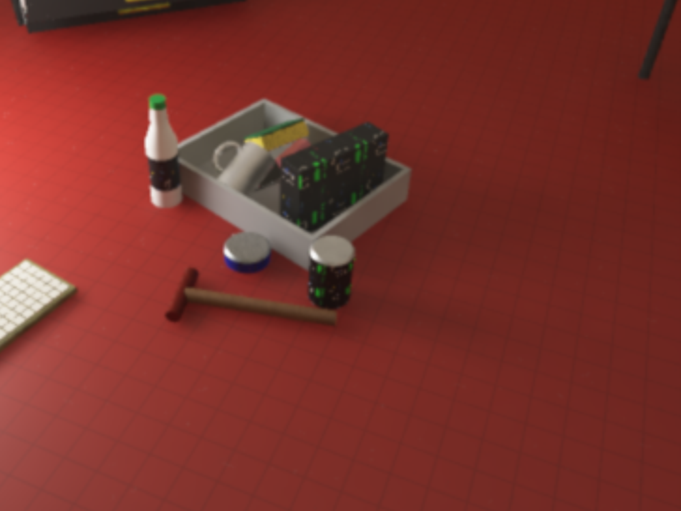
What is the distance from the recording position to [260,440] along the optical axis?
1.072 m

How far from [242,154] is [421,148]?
448 mm

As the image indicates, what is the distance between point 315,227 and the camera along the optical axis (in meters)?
1.422

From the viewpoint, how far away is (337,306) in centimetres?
127.0

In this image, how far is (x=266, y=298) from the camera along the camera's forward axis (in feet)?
4.221

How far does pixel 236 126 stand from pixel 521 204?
0.620 meters

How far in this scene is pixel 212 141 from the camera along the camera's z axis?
156.0 cm

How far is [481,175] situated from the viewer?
5.283 feet

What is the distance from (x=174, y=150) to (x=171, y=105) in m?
0.410

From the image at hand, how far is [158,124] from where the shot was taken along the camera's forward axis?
1.342 meters

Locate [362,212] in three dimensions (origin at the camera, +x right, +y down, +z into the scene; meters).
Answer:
(0.039, -0.082, 1.395)

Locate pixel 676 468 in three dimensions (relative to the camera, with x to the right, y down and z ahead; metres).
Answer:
(0.464, 0.295, 1.099)

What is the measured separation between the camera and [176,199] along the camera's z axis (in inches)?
57.28
